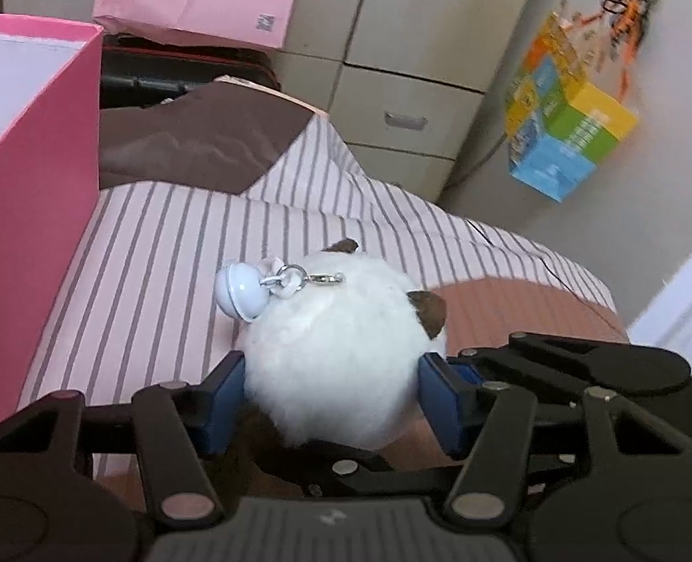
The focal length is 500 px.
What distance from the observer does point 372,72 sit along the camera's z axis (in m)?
0.95

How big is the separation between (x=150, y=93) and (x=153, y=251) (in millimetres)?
530

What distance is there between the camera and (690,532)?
49 millimetres

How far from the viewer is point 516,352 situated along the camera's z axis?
194mm

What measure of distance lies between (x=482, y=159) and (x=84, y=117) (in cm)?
101.3

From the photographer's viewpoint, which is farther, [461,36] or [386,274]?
[461,36]

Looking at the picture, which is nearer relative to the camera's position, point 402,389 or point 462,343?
point 402,389

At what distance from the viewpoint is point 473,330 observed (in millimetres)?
292

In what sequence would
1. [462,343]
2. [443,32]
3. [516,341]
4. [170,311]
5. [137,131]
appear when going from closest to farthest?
[516,341] < [170,311] < [462,343] < [137,131] < [443,32]

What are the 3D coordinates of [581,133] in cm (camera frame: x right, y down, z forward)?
(33.1, -20.1, 61.7)

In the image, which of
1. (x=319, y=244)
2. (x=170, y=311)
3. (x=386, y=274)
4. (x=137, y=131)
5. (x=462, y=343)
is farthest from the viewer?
(x=137, y=131)

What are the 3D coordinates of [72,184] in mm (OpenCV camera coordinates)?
(-132, -45, 210)

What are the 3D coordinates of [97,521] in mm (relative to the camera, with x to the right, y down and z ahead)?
(-32, 32, 53)

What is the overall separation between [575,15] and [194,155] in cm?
63.4

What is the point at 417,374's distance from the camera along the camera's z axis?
155mm

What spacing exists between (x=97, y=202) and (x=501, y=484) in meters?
0.27

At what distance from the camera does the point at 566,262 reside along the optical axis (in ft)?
1.26

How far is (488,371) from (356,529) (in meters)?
0.14

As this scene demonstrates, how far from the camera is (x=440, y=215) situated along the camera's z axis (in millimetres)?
414

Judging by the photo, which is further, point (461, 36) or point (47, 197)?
point (461, 36)

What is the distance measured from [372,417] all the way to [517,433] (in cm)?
7.1

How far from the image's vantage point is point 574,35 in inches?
24.88

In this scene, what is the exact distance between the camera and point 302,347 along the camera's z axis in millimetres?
145
